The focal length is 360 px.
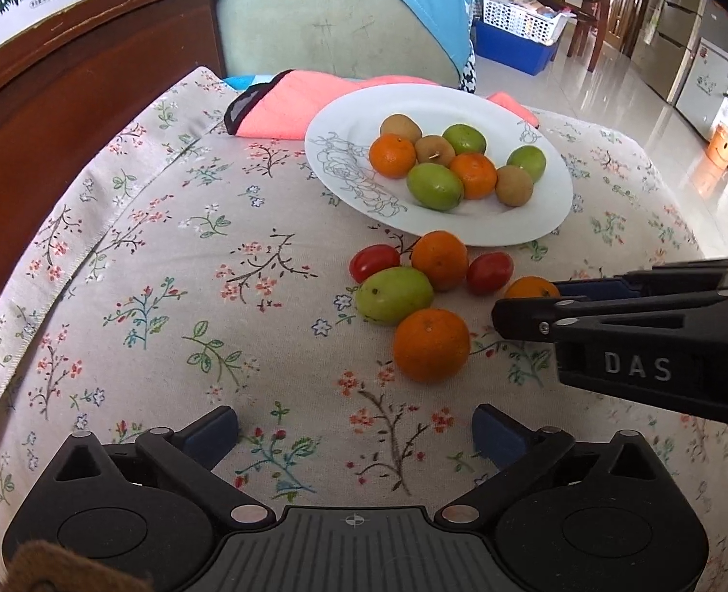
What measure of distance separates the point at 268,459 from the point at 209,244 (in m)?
0.134

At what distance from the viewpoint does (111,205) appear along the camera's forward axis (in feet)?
0.756

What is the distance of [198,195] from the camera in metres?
0.236

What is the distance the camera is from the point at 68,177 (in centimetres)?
21.3

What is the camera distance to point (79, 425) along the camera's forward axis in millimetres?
138

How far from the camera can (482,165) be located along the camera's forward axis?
0.700 feet

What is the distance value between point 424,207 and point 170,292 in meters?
0.159

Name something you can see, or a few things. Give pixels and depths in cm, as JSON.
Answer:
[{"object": "white plate", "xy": [501, 230], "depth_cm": 20.6}]

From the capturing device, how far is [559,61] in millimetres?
1678

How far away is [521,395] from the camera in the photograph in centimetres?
15.7

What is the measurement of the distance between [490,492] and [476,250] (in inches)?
6.47

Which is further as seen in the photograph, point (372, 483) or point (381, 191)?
point (381, 191)

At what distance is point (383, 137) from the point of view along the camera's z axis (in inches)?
8.73

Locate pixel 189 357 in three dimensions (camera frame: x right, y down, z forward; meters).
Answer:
(-0.087, 0.030, 0.164)

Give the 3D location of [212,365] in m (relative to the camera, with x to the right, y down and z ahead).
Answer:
(-0.074, 0.033, 0.162)

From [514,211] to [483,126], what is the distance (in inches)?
4.43

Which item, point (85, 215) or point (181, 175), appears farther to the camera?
point (181, 175)
